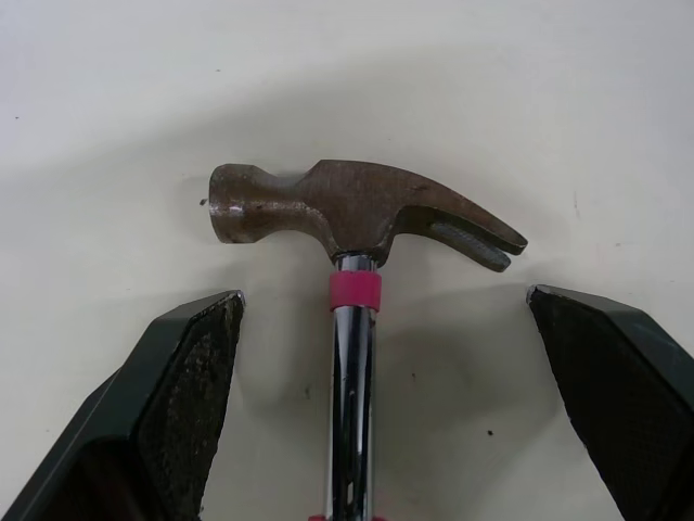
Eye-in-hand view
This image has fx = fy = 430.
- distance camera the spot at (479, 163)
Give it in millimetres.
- approx. 115 millimetres
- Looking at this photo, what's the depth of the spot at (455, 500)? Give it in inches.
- approx. 3.5 inches
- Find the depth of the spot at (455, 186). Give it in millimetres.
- approx. 114 millimetres
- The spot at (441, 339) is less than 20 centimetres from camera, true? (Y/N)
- Y
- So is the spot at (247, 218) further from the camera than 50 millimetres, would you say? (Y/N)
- Y
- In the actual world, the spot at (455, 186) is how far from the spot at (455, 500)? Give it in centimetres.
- approx. 7.5 centimetres
